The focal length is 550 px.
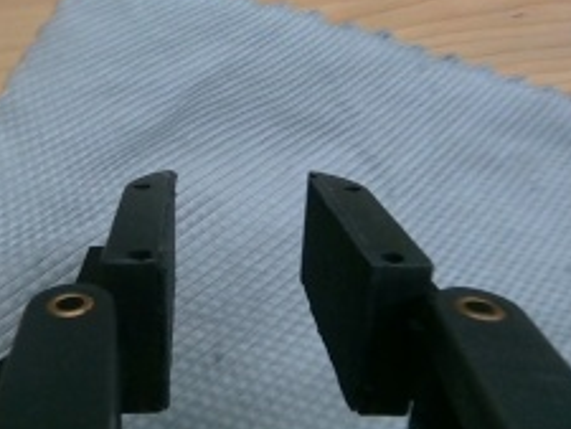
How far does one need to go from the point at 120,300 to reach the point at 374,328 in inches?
1.37

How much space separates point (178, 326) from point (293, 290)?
3.3cm

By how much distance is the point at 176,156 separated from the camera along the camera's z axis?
0.537 feet

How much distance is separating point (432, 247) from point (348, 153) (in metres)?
0.039

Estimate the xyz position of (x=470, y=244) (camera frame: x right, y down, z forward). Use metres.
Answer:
(0.054, 0.009, 0.178)

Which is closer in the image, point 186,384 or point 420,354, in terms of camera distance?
point 420,354

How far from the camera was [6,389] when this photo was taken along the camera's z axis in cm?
5.2

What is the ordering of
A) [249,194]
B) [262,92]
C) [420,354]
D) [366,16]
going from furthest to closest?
[366,16], [262,92], [249,194], [420,354]

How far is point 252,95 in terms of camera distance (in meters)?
0.187

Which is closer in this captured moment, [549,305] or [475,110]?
[549,305]

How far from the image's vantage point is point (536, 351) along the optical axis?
0.068m

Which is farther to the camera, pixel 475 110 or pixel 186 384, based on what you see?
pixel 475 110

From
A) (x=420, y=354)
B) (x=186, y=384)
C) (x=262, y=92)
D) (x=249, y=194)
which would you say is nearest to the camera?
(x=420, y=354)

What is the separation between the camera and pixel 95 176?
0.152m

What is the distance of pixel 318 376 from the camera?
0.139m

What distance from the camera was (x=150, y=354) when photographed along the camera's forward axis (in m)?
0.076

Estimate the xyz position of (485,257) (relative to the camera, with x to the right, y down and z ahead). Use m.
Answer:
(0.058, 0.013, 0.177)

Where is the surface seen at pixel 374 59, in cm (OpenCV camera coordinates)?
(3.3, -5.9, 21.4)

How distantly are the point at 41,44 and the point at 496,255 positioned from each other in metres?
0.160

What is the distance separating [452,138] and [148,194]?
13.9 centimetres

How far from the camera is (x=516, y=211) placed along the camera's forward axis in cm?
19.0

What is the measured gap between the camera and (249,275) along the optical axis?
5.92 inches

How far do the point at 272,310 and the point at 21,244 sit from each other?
0.067 meters
